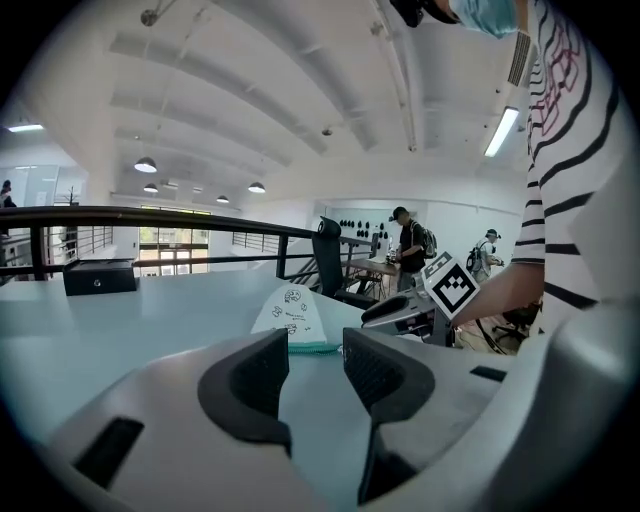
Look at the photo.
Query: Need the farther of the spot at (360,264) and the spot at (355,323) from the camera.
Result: The spot at (360,264).
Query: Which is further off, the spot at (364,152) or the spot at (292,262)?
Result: The spot at (364,152).
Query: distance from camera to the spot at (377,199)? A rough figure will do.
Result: 3.7m.
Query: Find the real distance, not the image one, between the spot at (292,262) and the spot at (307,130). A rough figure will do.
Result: 3.6m.
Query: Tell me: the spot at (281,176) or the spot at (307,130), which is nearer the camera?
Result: The spot at (307,130).
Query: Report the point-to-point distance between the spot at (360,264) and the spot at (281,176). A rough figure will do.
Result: 5.2m.
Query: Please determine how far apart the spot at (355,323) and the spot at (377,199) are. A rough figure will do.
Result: 4.0m.
